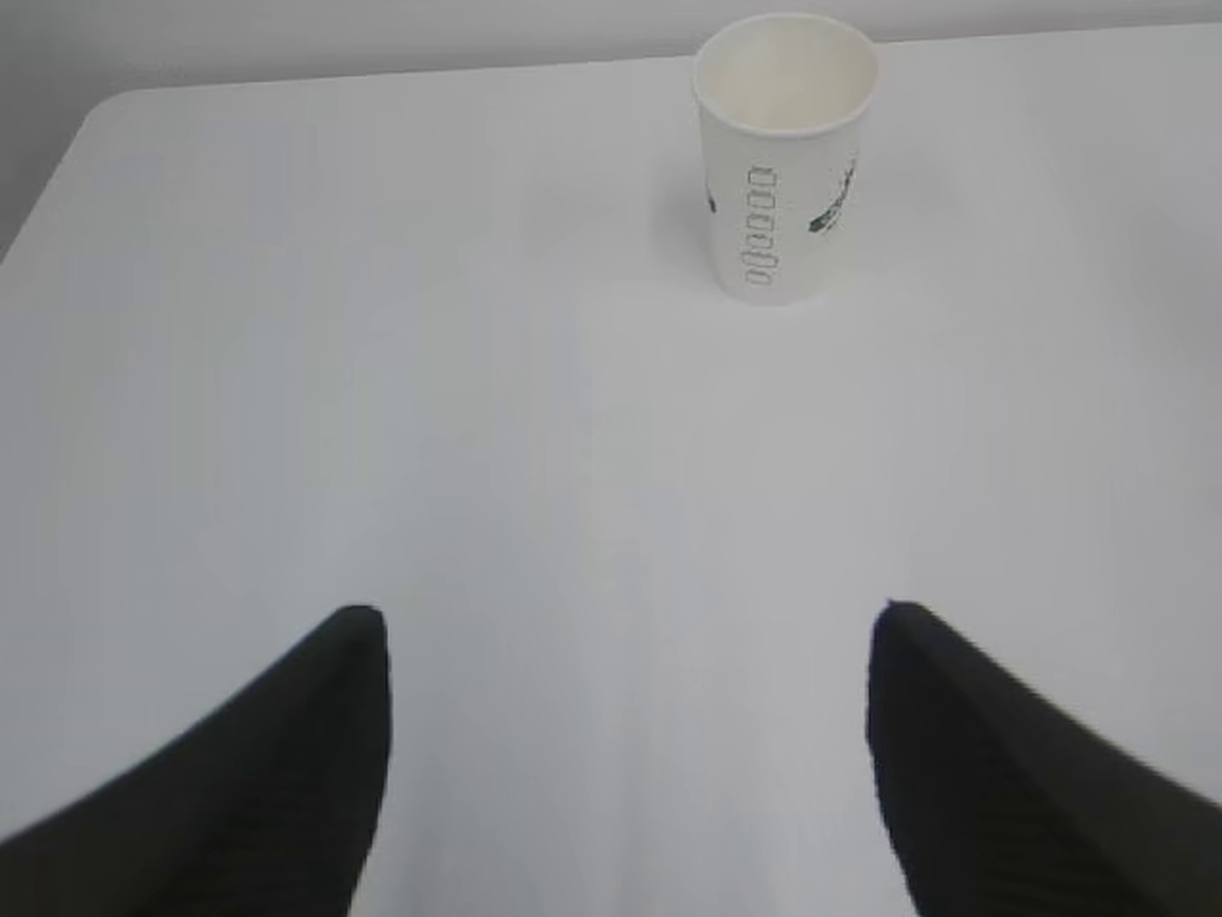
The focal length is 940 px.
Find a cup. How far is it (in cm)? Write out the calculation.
Pixel: (783, 155)
Edge pixels: (701, 158), (858, 158)
Span in the image = 858 - 701 = 157 px
True span ≈ 6.9 cm
Distance = focal length * true span / span in the image = 940 * 6.9 / 157 = 41.3 cm
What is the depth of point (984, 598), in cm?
37.8
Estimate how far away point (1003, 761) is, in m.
0.083
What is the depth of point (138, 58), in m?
0.648
